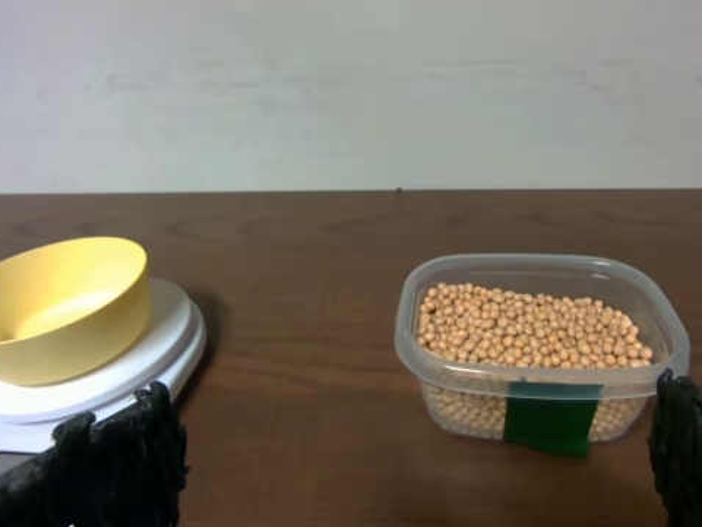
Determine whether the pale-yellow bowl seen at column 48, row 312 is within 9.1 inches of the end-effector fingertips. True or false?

false

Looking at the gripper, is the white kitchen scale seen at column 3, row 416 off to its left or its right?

left

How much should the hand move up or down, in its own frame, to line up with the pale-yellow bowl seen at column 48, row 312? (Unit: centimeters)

10.5 centimeters down

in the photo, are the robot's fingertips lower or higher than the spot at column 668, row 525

higher

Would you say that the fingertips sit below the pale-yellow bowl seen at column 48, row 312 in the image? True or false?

true

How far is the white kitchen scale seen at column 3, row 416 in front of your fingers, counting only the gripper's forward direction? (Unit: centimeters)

14.8 centimeters

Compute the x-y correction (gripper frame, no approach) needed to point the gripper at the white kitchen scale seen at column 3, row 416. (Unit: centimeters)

24.7 centimeters to the left / 13.5 centimeters down

